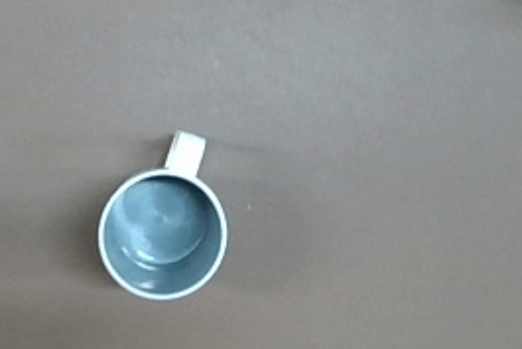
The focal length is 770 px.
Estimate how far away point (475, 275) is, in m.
0.590
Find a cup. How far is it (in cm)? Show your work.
Position in the image: (162, 225)
Opposite edges: (130, 177), (215, 270)
Size in the image = √((215 − 130)² + (270 − 177)²) = 126 px
Physical size ≈ 9.4 cm
Distance from the camera = focal length × physical size ÷ size in the image = 770 × 9.4 ÷ 126 = 57.4 cm
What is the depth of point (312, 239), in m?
0.585
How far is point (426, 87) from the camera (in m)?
0.577
